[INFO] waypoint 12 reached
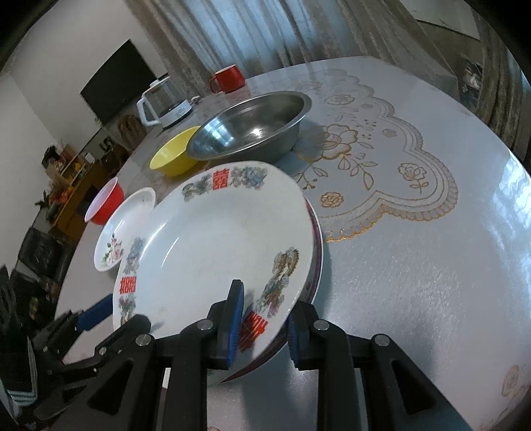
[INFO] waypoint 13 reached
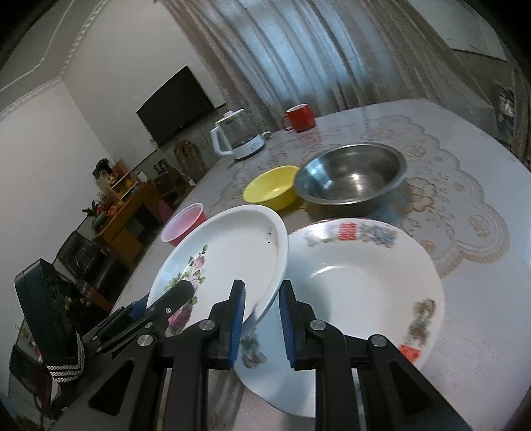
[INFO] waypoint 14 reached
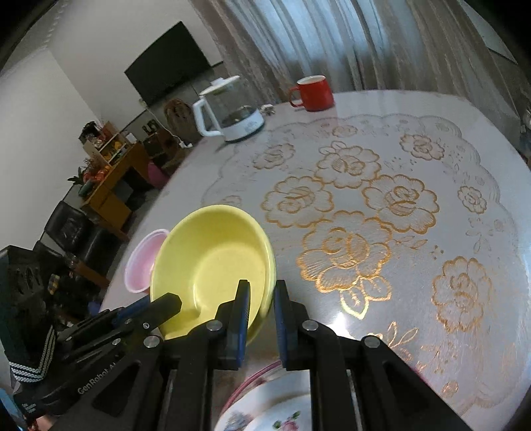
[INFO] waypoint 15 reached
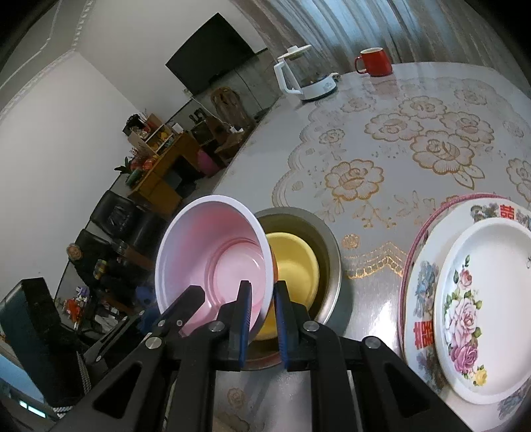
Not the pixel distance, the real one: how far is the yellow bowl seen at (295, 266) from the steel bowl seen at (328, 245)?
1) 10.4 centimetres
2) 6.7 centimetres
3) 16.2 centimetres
2
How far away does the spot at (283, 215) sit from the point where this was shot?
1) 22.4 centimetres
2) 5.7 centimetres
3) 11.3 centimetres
1
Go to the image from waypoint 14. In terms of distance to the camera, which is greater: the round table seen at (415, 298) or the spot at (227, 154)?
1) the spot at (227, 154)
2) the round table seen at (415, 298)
1
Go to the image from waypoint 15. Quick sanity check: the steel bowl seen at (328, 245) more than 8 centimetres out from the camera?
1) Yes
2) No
1
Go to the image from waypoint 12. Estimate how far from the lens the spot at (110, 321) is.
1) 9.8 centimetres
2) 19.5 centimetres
2
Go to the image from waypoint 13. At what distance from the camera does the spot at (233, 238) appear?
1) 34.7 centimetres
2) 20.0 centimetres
2
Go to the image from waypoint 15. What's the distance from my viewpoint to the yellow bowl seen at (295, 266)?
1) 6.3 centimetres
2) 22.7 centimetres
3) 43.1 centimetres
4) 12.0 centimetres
2
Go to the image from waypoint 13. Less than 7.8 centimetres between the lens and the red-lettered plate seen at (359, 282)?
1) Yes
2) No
2
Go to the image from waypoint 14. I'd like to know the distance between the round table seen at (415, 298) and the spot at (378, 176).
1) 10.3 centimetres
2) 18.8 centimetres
2
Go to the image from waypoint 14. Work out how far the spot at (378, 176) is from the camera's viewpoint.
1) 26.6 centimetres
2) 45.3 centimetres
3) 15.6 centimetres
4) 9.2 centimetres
1
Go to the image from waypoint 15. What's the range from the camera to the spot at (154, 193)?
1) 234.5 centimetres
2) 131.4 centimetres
1
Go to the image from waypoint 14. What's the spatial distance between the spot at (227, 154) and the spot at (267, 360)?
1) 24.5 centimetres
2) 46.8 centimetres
2
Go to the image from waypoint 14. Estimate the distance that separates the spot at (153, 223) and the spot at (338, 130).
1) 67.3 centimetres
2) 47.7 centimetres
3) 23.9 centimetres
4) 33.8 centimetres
2
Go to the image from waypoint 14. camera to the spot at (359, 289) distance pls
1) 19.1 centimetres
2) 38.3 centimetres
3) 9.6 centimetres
1
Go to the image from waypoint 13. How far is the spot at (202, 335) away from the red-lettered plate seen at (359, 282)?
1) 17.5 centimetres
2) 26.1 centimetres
1
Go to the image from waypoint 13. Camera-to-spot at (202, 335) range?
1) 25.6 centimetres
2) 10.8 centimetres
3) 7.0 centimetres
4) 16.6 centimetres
3
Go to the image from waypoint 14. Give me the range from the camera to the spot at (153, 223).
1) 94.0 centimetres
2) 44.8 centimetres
2
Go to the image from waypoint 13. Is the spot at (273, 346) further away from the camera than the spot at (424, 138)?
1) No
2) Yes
1
